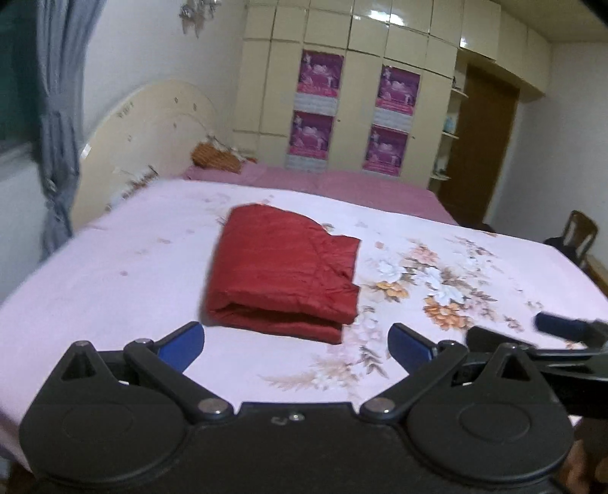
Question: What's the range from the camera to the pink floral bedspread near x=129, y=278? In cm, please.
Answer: 43.8

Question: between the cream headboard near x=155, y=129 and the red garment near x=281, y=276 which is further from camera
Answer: cream headboard

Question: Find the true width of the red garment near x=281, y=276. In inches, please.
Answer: 9.1

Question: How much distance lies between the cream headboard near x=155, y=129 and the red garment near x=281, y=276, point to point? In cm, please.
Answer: 129.8

